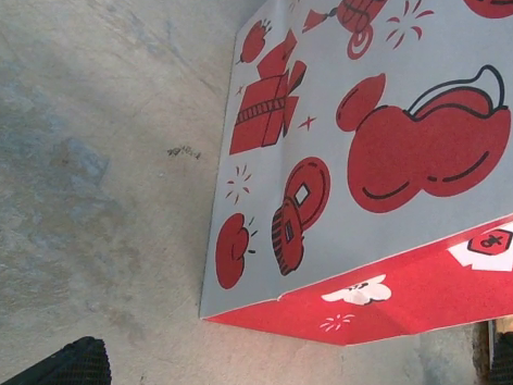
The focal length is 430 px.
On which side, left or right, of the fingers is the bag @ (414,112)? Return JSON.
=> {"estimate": "right"}
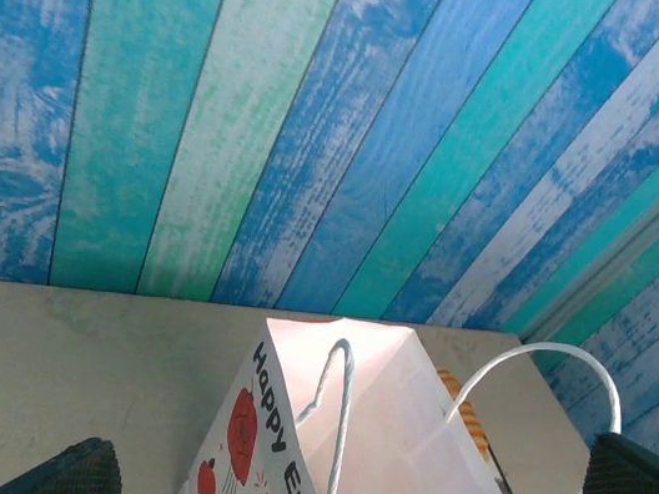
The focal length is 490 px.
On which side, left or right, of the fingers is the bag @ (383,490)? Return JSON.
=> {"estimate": "right"}
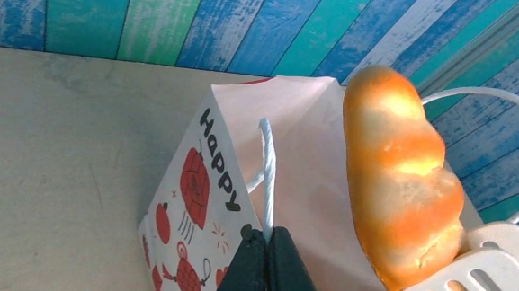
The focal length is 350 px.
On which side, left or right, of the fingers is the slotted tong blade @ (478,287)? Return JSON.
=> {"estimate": "right"}
